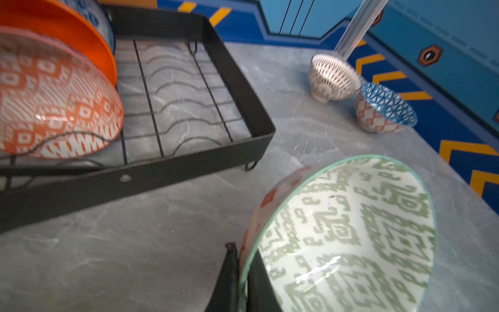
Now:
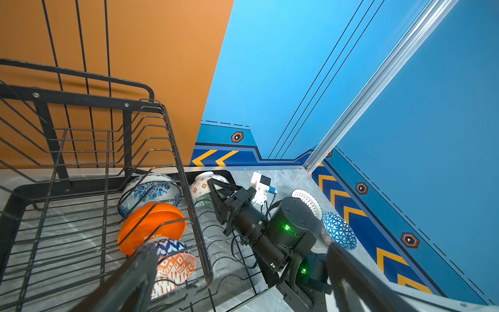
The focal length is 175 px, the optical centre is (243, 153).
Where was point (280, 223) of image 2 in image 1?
moved
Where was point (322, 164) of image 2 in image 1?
[364, 40]
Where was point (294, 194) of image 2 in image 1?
[314, 62]
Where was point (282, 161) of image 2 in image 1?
[302, 40]
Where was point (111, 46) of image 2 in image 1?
out of view
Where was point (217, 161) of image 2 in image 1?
hidden
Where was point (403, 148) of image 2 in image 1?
out of view
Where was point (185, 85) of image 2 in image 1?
out of view
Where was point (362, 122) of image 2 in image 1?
out of view
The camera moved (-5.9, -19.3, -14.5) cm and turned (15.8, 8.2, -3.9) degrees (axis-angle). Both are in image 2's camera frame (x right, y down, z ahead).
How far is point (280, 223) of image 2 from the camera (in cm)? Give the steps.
Same point in image 1: it moved, so can't triangulate
Depth ≈ 26.3 cm
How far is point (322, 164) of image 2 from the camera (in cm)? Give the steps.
Same point in image 1: (364, 40)
Lens distortion: small, but non-square pixels can throw off triangulation
Depth ≈ 83.7 cm
